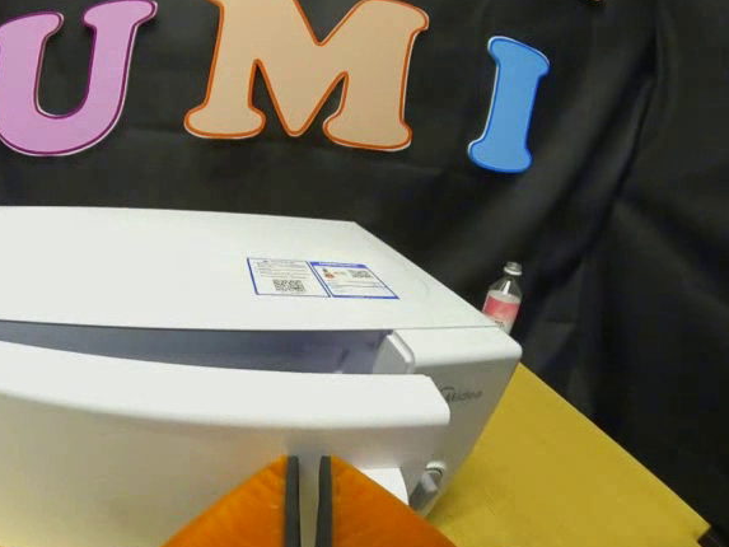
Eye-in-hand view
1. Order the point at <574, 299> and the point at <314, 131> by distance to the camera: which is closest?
point at <314, 131>
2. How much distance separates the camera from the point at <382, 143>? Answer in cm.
58.8
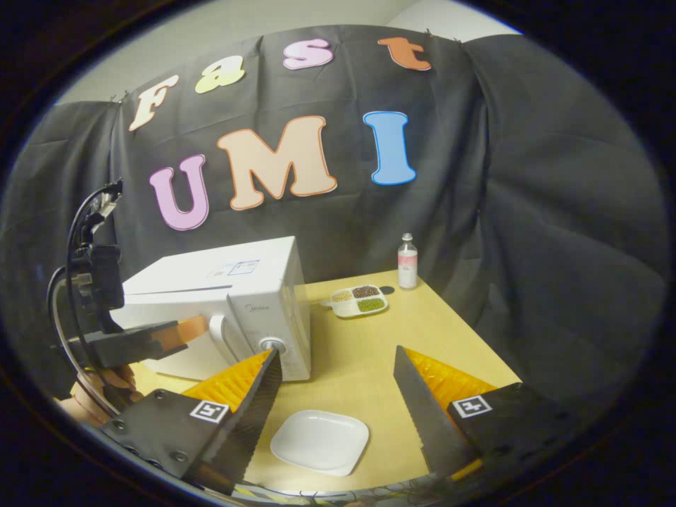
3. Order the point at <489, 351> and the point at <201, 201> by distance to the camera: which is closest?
point at <489, 351>
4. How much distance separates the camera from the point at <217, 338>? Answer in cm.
26.2
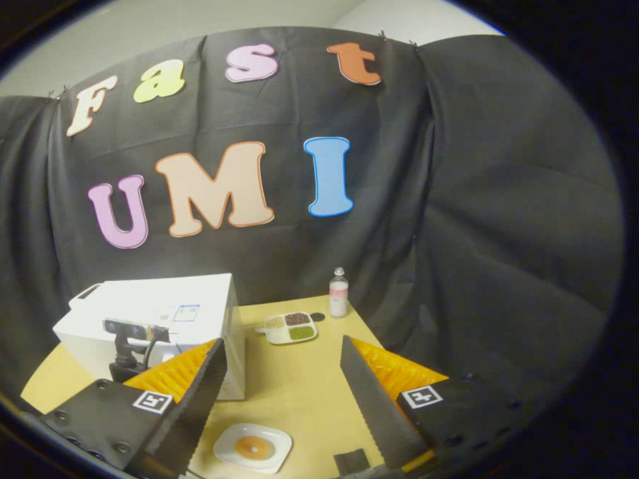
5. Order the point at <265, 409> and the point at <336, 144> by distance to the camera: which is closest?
point at <265, 409>
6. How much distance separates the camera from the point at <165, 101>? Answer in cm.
50.2
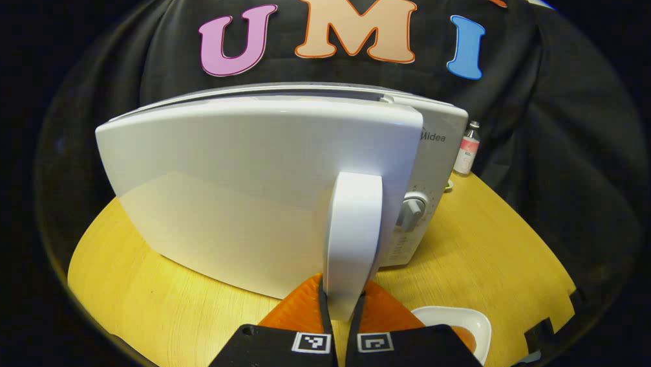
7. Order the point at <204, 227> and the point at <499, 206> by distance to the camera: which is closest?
point at <204, 227>
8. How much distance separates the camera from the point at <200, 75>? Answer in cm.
51.9
